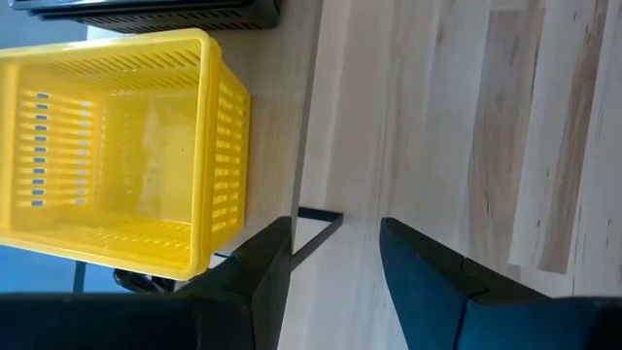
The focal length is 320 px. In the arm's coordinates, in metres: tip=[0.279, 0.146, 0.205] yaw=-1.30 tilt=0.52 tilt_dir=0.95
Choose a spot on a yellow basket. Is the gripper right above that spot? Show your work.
Yellow basket: at (126, 107)
Going straight down, the gripper lands at: (399, 206)
Offset right in the image ≈ -0.177 m
Offset up in the image ≈ 0.078 m
Image right, in the arm's axes = (cos(yaw), sin(yaw)) = (cos(-1.30), sin(-1.30)) = (0.267, -0.964)
Image up, in the arm's axes = (-sin(yaw), cos(yaw)) = (0.964, 0.267)
Move = offset right · image right + offset up · image up = -0.177 · (0.267, -0.964) + 0.078 · (0.964, 0.267) = (0.028, 0.191) m
Goal = tip + move = (0.279, 0.146) + (0.028, 0.191) = (0.307, 0.337) m
Length of the move = √(0.028² + 0.191²) = 0.193 m
Lined up (within 0.02 m)? 0.193 ≥ 0.02, so no
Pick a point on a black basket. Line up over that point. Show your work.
Black basket: at (123, 16)
Going straight down, the gripper lands at: (399, 206)
Offset right in the image ≈ -0.139 m
Offset up in the image ≈ 0.121 m
Image right, in the arm's axes = (cos(yaw), sin(yaw)) = (cos(-1.30), sin(-1.30)) = (0.267, -0.964)
Image up, in the arm's axes = (-sin(yaw), cos(yaw)) = (0.964, 0.267)
Move = offset right · image right + offset up · image up = -0.139 · (0.267, -0.964) + 0.121 · (0.964, 0.267) = (0.080, 0.166) m
Goal = tip + move = (0.279, 0.146) + (0.080, 0.166) = (0.359, 0.312) m
Length of the move = √(0.080² + 0.166²) = 0.184 m
Lined up before the move (within 0.02 m)? 0.184 ≥ 0.02, so no
